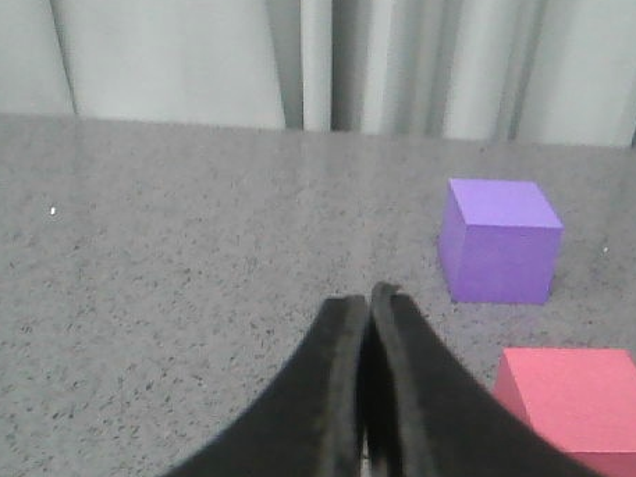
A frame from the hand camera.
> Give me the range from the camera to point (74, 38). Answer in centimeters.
62.8
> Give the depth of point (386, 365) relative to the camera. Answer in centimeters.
9.8
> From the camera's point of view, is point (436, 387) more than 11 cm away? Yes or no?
No
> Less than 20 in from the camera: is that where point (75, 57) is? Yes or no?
No
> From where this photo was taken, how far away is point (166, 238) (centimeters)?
48.8
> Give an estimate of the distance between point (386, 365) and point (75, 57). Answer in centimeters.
61.5
